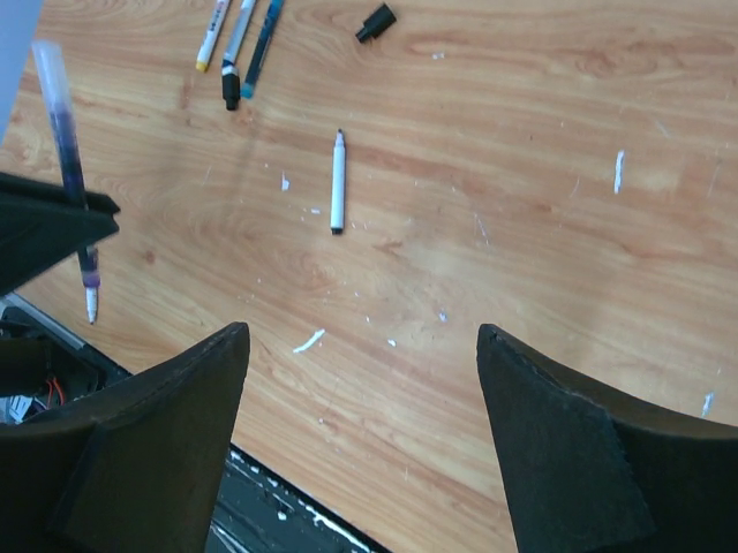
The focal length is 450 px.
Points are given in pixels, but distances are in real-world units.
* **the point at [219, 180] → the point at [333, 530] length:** 31.6 centimeters
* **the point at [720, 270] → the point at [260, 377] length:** 32.9 centimeters
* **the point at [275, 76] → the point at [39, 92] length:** 38.1 centimeters
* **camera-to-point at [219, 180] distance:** 42.1 centimeters
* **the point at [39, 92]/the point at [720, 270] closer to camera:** the point at [720, 270]
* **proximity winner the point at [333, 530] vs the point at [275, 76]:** the point at [333, 530]
